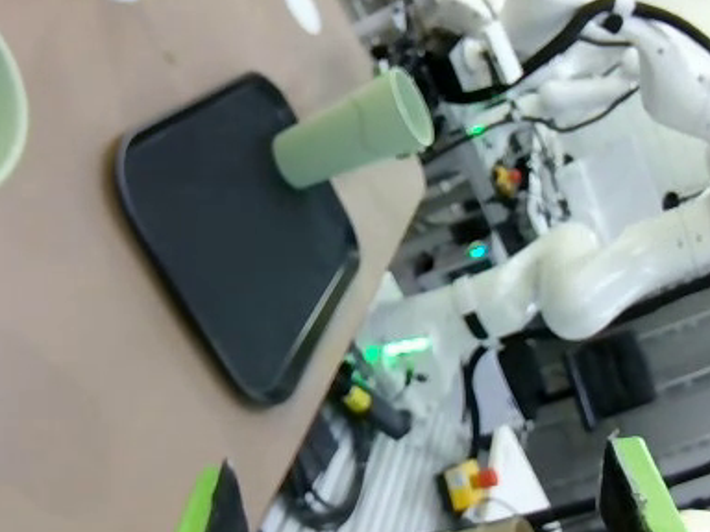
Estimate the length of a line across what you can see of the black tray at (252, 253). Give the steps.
Physical span ≈ 26.2 cm
Opposite edges: (181, 109), (310, 357)
Span in pixels = √((310 − 181)² + (357 − 109)²) = 280 px
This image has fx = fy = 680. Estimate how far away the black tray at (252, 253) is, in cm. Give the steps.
Distance = focal length × physical span / span in pixels = 680 × 26.2 / 280 = 63.6 cm
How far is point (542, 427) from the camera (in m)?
3.824
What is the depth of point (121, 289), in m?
0.462
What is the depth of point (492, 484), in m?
1.137
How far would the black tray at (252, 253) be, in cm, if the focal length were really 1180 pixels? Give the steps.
Distance = focal length × physical span / span in pixels = 1180 × 26.2 / 280 = 110.4 cm
